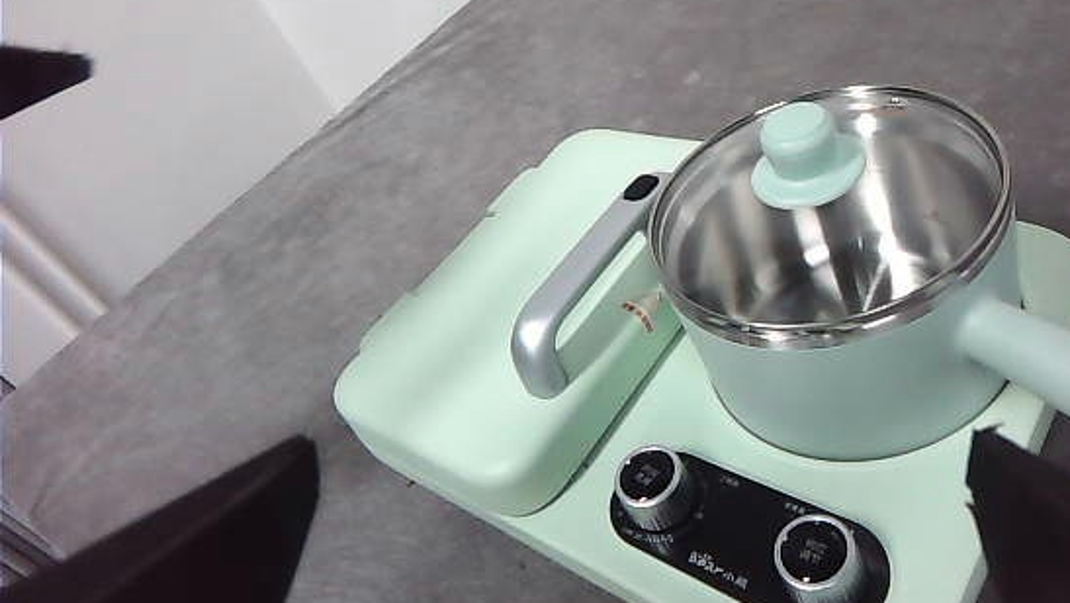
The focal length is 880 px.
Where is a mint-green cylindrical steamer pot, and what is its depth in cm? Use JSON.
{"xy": [832, 237], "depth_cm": 37.9}
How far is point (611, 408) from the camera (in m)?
0.449
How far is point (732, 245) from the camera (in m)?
0.415
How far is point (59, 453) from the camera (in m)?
0.708
